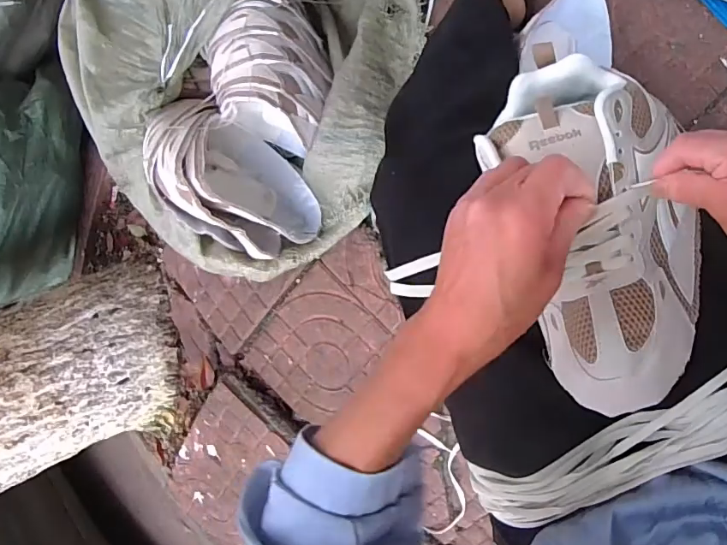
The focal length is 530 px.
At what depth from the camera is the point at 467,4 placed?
1.757ft

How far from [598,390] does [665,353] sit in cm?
4.9

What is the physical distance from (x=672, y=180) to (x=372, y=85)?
1.671 feet

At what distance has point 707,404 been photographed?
287mm

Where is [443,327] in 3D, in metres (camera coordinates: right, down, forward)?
(0.039, 0.027, 0.254)

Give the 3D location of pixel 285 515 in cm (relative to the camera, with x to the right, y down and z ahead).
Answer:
(-5.3, 13.4, 27.7)

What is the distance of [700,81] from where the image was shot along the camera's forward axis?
541 millimetres

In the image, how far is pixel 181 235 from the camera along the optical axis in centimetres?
76.8

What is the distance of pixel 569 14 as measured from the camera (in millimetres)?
586

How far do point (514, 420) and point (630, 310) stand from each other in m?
0.140

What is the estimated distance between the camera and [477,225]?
246 mm

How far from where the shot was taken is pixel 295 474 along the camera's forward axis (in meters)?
0.280

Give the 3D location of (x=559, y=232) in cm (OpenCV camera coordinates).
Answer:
(9.5, -2.0, 24.3)

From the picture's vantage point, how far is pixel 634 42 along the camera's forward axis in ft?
1.887

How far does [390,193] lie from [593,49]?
414 mm

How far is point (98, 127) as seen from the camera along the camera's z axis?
77.4 centimetres
